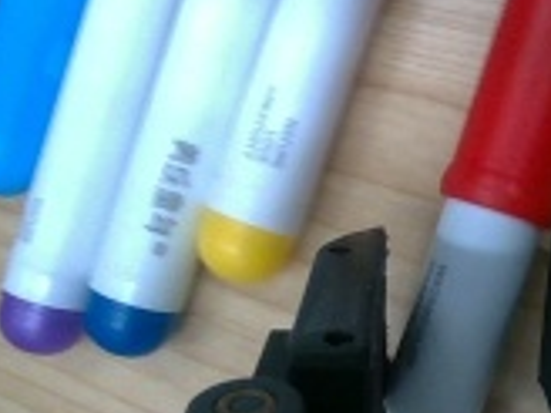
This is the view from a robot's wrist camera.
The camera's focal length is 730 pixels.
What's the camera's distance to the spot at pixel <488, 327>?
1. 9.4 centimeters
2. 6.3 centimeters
1. 9.4 centimeters
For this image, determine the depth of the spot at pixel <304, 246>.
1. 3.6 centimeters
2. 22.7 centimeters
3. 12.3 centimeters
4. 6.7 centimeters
3. 12.3 centimeters
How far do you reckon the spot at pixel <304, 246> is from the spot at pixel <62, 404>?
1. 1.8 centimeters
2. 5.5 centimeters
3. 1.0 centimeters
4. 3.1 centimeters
2. 5.5 centimeters
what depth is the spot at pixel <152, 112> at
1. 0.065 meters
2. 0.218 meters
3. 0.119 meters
3. 0.119 meters
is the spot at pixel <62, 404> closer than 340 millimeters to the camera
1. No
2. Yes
2. Yes
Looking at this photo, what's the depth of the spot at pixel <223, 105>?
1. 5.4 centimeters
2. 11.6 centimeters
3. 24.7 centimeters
2. 11.6 centimeters
